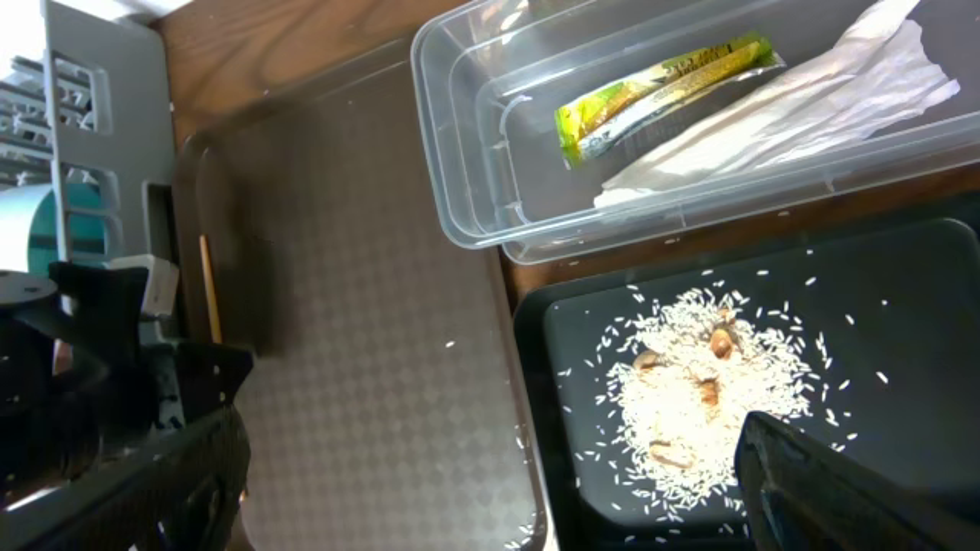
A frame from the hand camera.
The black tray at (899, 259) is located thirty centimetres from the end effector's fingertips.
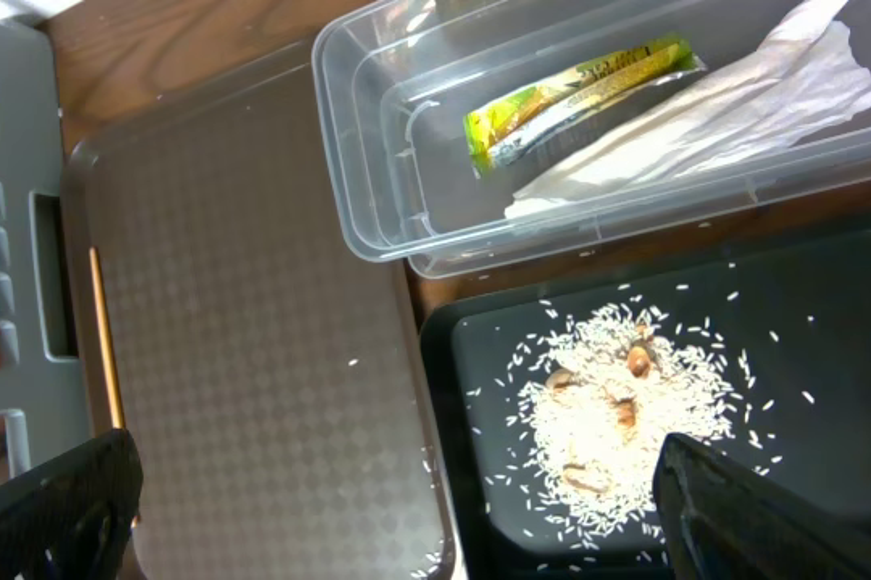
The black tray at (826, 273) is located thirty centimetres from the end effector's fingertips.
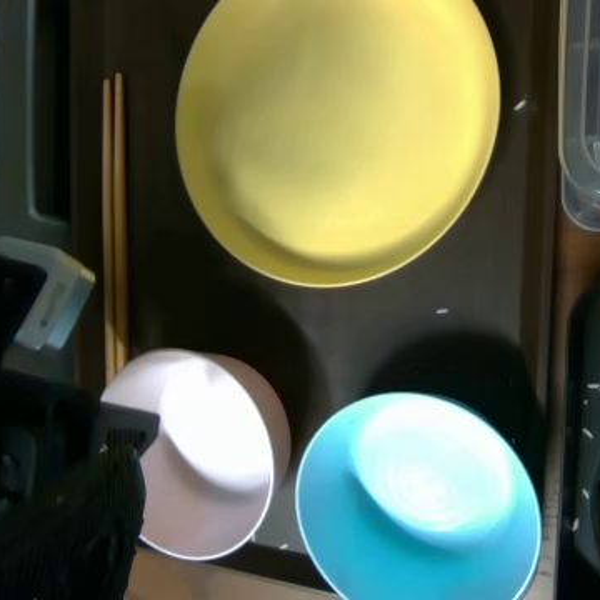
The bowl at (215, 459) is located twenty-seven centimetres from the end effector's fingertips.
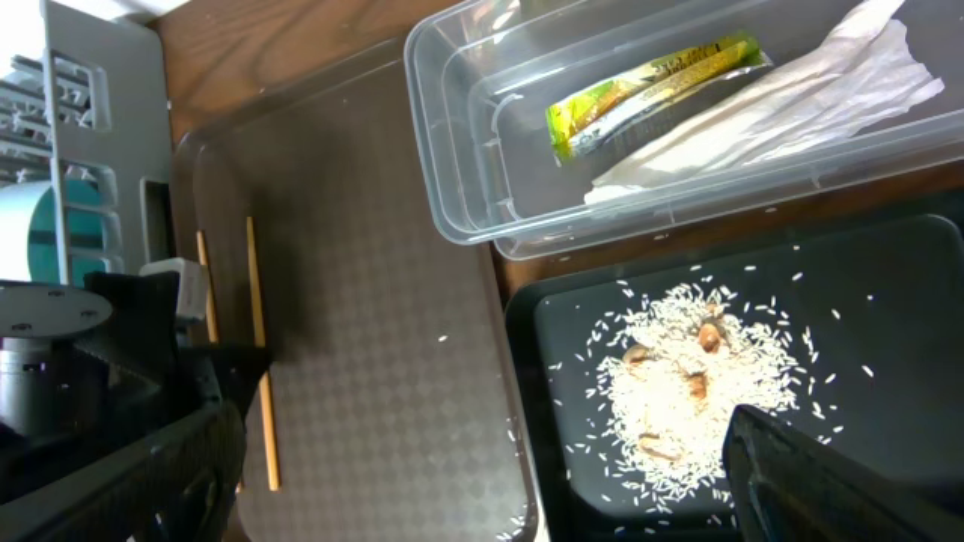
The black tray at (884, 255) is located thirty centimetres from the end effector's fingertips.
